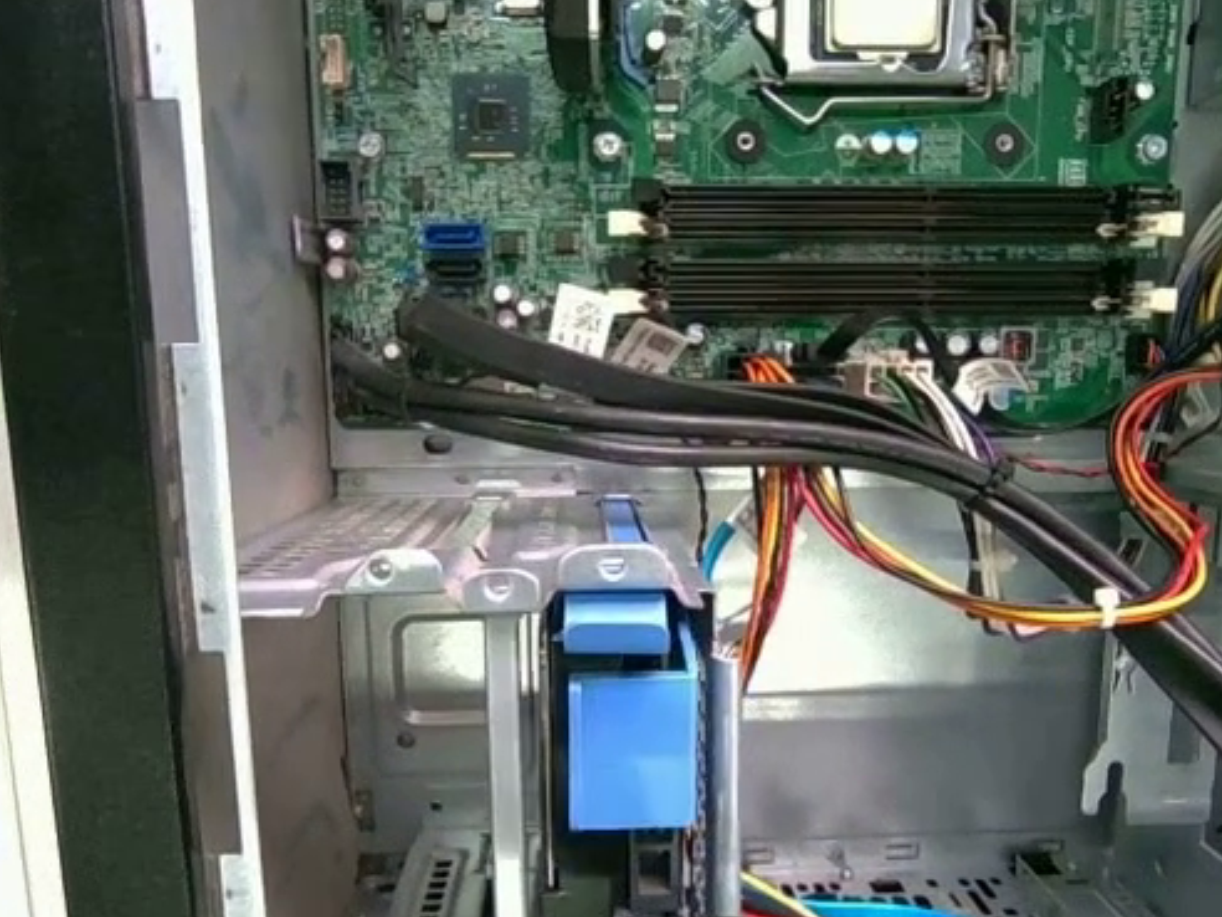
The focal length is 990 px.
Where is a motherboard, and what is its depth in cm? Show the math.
Position in the image: (743, 150)
Endpoints: (321, 185), (1168, 185)
Size in the image = 1168 - 321 = 847 px
True size ≈ 24.3 cm
Depth = focal length × true size / size in the image = 990 × 24.3 / 847 = 28.4 cm
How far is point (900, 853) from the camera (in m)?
0.339
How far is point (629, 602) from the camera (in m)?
0.157
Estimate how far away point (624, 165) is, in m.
0.279
